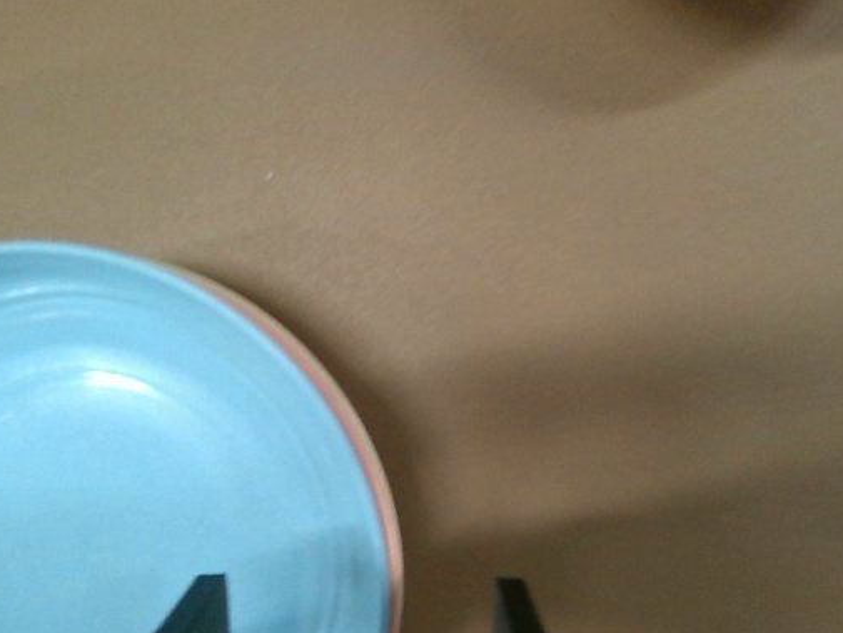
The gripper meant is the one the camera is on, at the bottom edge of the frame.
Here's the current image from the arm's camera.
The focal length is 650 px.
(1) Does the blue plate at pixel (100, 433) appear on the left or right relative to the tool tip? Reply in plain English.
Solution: The blue plate at pixel (100, 433) lies to the gripper's left.
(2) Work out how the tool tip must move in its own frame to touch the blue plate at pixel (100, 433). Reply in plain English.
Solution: In the gripper's own frame, the offset from the fingertips to the blue plate at pixel (100, 433) is 0.094 m left, 0.032 m up and 0.062 m forward.
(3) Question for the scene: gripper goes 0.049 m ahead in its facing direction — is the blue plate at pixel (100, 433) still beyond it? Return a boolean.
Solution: true
